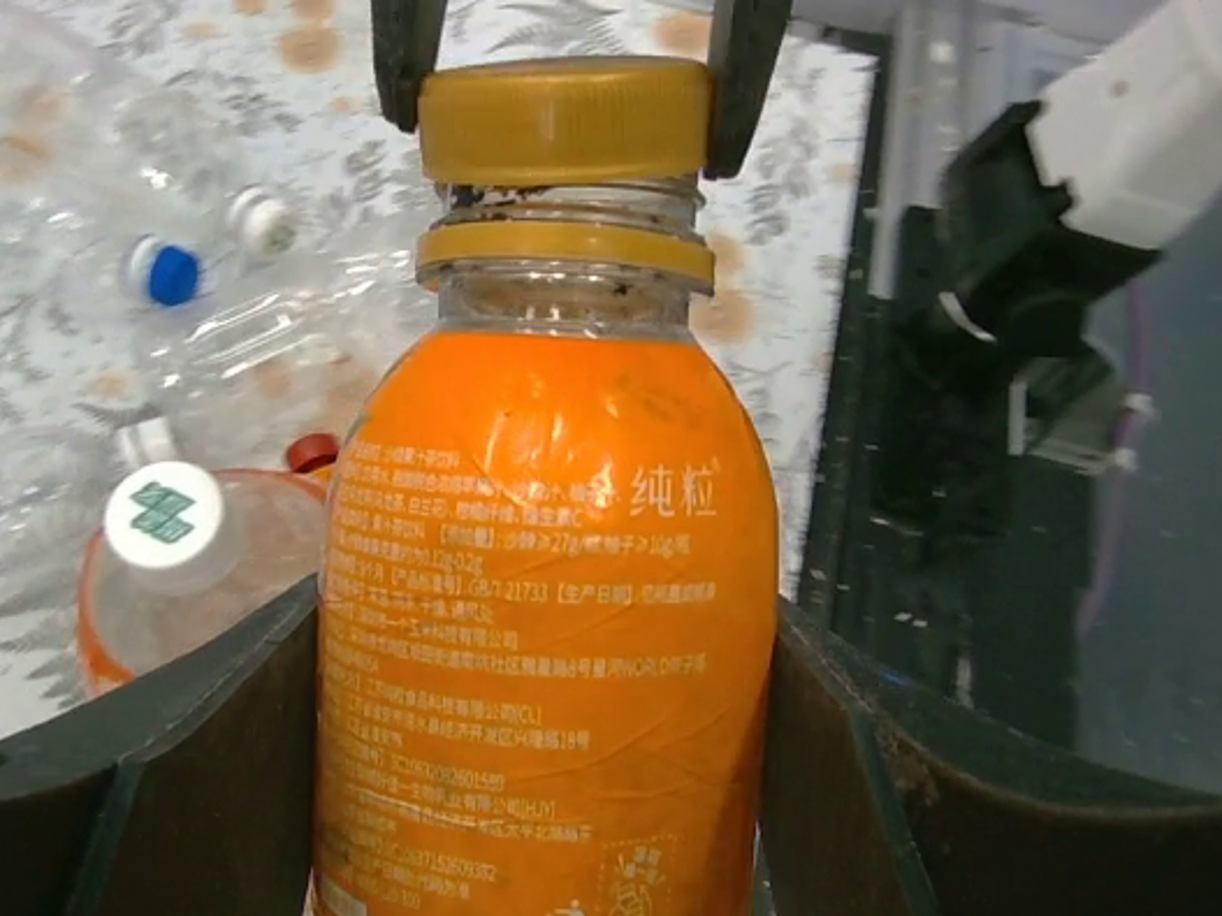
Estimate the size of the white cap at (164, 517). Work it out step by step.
Real size ≈ 3.4 cm
Edges: (126, 478), (224, 577)
Size in pixels = √((224 − 126)² + (577 − 478)²) = 139 px
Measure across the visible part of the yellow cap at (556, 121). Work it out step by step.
Real size ≈ 3.5 cm
Edges: (420, 127), (707, 115)
Size in pixels = √((707 − 420)² + (127 − 115)²) = 287 px
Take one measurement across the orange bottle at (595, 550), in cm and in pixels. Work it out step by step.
Real size ≈ 5.5 cm
Edges: (328, 543), (776, 555)
Size in pixels = √((776 − 328)² + (555 − 543)²) = 448 px
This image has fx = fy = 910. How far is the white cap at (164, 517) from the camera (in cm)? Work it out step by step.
Distance from the camera = focal length × real size ÷ size in pixels = 910 × 3.4 ÷ 139 = 22.3 cm
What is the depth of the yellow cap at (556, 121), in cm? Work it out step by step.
Distance from the camera = focal length × real size ÷ size in pixels = 910 × 3.5 ÷ 287 = 11.1 cm
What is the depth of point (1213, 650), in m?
0.45
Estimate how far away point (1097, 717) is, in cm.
42.6
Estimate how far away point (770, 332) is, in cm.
49.9
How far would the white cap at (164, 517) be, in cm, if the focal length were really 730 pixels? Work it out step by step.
Distance from the camera = focal length × real size ÷ size in pixels = 730 × 3.4 ÷ 139 = 17.9 cm
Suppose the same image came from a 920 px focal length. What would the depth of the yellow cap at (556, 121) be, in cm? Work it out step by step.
Distance from the camera = focal length × real size ÷ size in pixels = 920 × 3.5 ÷ 287 = 11.2 cm
